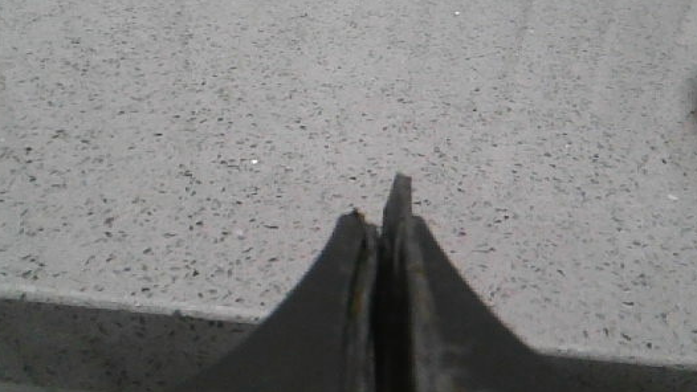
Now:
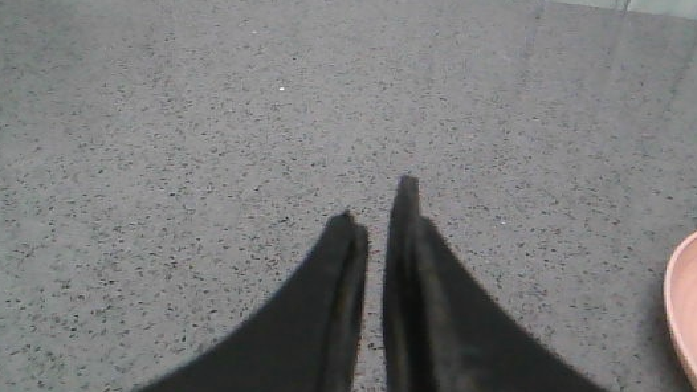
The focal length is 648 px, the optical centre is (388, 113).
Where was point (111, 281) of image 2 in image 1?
[122, 42]
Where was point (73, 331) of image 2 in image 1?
[82, 71]
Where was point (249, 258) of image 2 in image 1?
[267, 36]
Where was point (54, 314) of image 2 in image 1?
[62, 59]
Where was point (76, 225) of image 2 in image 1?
[83, 4]
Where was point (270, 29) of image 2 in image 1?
out of view
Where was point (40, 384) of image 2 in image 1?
[47, 103]
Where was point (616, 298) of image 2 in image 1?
[654, 82]
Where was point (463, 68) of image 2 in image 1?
out of view
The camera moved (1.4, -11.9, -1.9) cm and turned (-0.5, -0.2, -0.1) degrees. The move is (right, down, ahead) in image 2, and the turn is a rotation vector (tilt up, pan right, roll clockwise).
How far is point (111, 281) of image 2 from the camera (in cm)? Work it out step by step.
Same point in image 1: (122, 42)
Lens distortion: small
Without the rotation = (122, 42) rotated by (0.5, 0.2, 0.1) degrees = (125, 36)
Parallax in y = 36 − 281 = -245 px
Pixels from centre = 36 − 113 = -77 px
Depth = (focal length × move down − pixels from centre × move ahead) / parallax = (648 × (-11.9) − (-77) × (-1.9)) / (-245) = (-7711.2 − 146.3) / (-245) = -7857.5 / (-245) = 32.1 cm
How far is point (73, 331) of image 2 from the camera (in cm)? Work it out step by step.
Same point in image 1: (82, 71)
Lens distortion: small
Without the rotation = (82, 71) rotated by (0.5, 0.2, 0.1) degrees = (85, 65)
Parallax in y = 65 − 331 = -266 px
Pixels from centre = 65 − 113 = -48 px
Depth = (focal length × move down − pixels from centre × move ahead) / parallax = (648 × (-11.9) − (-48) × (-1.9)) / (-266) = (-7711.2 − 91.2) / (-266) = -7802.4 / (-266) = 29.3 cm
